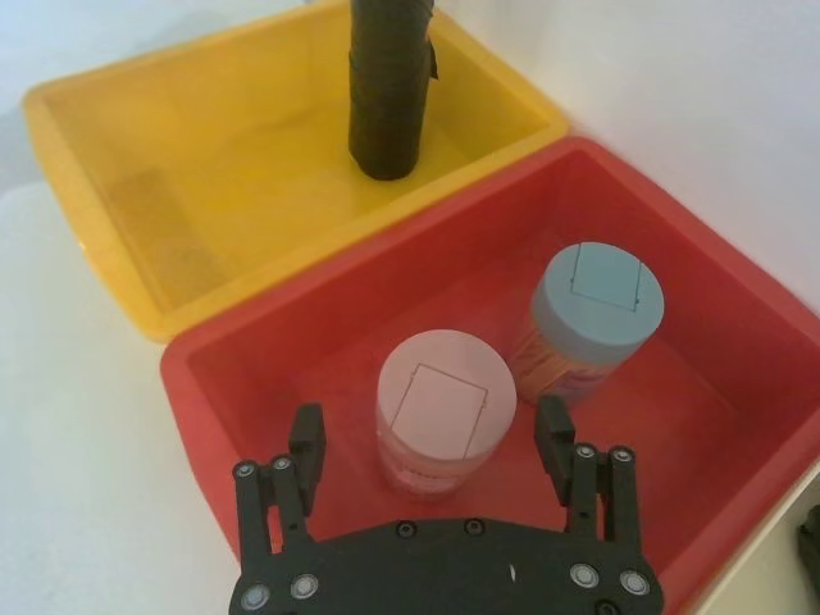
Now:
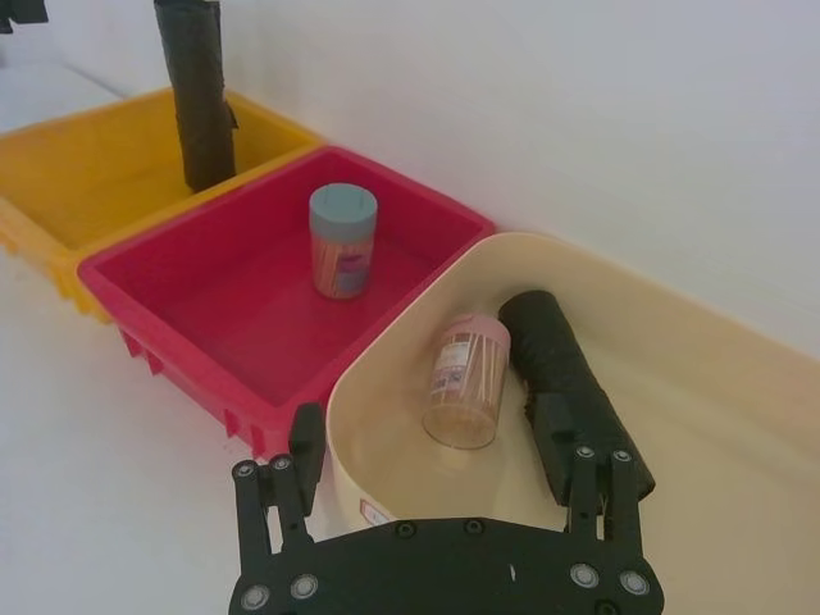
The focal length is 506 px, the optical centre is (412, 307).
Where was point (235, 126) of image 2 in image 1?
[433, 75]
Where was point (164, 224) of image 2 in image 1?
[302, 279]
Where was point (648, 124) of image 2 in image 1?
out of view
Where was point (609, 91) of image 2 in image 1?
out of view
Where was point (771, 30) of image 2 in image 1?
out of view
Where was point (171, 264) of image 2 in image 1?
[304, 331]
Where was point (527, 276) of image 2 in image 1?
out of view
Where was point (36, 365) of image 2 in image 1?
[116, 434]
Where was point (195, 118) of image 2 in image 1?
[378, 67]
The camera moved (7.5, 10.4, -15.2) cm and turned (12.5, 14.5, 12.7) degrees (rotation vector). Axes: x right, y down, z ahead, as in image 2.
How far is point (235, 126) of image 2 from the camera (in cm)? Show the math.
Match in image 1: (433, 75)
Lens distortion: small
Corrected for the turn = (433, 75) rotated by (-12.5, -14.5, -12.7) degrees = (269, 208)
Disparity in y = 208 - 126 = 82 px
Pixels from centre = 208 - 307 = -99 px
Depth = (focal length * move down - pixels from centre * move ahead) / disparity = (506 * 10.4 - (-99) * (-15.2)) / 82 = (5262.4 - 1504.8) / 82 = 3757.6 / 82 = 45.8 cm
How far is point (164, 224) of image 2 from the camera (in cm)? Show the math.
Match in image 1: (302, 279)
Lens distortion: small
Corrected for the turn = (302, 279) rotated by (-12.5, -14.5, -12.7) degrees = (163, 436)
Disparity in y = 436 - 224 = 212 px
Pixels from centre = 436 - 307 = 129 px
Depth = (focal length * move down - pixels from centre * move ahead) / disparity = (506 * 10.4 - 129 * (-15.2)) / 212 = (5262.4 - (-1960.8)) / 212 = 7223.2 / 212 = 34.1 cm
